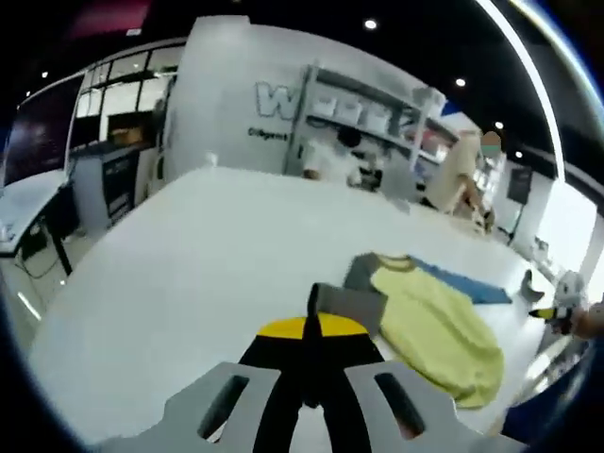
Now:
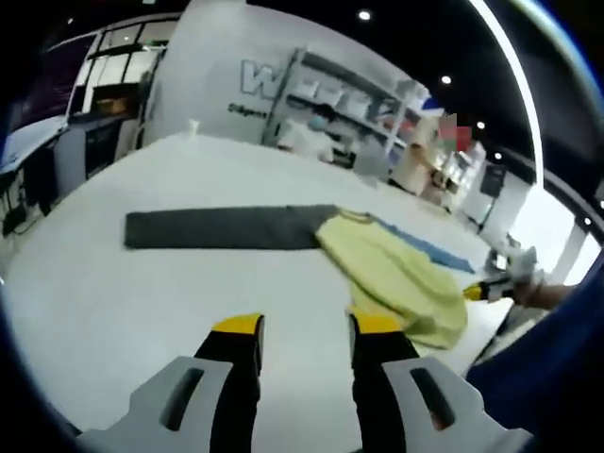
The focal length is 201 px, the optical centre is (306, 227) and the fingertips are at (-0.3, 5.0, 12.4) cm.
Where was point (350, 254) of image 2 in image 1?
[397, 320]
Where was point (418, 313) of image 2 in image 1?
[463, 384]
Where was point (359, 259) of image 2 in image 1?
[405, 324]
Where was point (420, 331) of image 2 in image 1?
[461, 398]
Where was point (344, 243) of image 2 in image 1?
[390, 304]
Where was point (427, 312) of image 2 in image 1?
[470, 378]
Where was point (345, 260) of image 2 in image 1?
[394, 332]
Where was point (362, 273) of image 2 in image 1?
[411, 344]
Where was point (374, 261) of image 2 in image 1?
[420, 323]
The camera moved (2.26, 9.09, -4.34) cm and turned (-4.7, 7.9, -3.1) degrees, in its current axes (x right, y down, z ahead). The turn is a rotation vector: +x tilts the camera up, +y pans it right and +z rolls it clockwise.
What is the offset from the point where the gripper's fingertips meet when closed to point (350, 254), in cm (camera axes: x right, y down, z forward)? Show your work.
Same point in image 1: (397, 320)
Lens distortion: too large to triangulate
Estimated depth ≈ 34.8 cm
Right of the camera = (x − centre x) × depth ÷ focal length = (350 − 306) × 34.8 ÷ 201 = 7.6 cm
Down from the camera = (y − centre y) × depth ÷ focal length = (254 − 227) × 34.8 ÷ 201 = 4.7 cm
Offset = (right, down, depth) − fingertips = (7.6, 4.7, 34.8) − (-0.3, 5.0, 12.4) = (7.9, -0.3, 22.4) cm
Would closing now pinch that exact spot? no
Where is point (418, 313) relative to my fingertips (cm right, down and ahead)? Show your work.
Same point in image 1: (463, 384)
Lens distortion: too large to triangulate
Estimated depth ≈ 21.9 cm
Right of the camera ≈ 14.8 cm
Down from the camera ≈ 11.5 cm
Offset = (right, down, depth) − fingertips = (14.8, 11.5, 21.9) − (-0.3, 5.0, 12.4) = (15.1, 6.5, 9.5) cm
Would closing now pinch that exact spot? no
